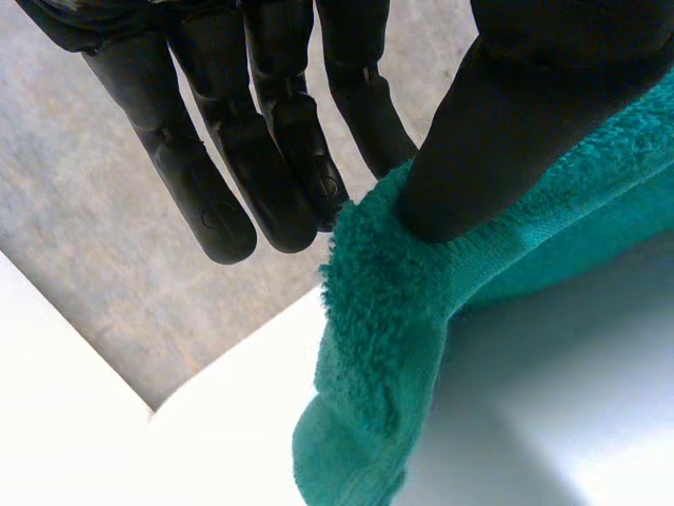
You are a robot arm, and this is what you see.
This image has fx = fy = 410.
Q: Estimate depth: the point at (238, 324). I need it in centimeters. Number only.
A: 64.0
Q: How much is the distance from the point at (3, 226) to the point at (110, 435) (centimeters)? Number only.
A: 31.7
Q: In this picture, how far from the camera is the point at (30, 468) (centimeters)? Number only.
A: 41.5
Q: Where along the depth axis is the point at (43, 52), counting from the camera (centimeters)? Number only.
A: 53.1
